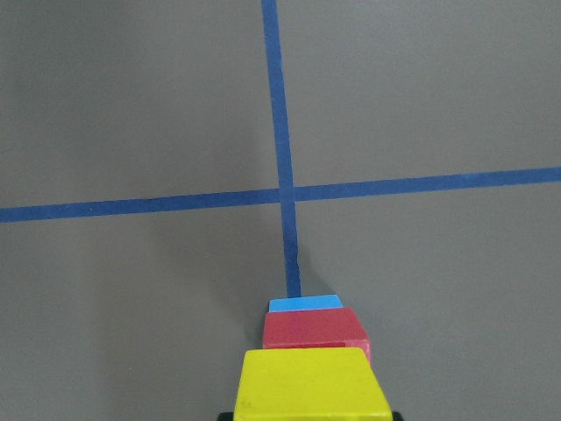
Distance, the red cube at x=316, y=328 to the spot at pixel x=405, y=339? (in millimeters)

Approx. 102 millimeters.

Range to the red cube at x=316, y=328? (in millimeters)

Approx. 221 millimeters.

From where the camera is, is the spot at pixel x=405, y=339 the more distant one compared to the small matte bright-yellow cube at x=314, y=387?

Yes.

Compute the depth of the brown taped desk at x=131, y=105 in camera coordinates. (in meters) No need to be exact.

Approx. 0.28 meters.

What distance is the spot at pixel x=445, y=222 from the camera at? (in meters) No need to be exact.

Approx. 0.28 meters.

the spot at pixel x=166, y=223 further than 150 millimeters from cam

Yes.

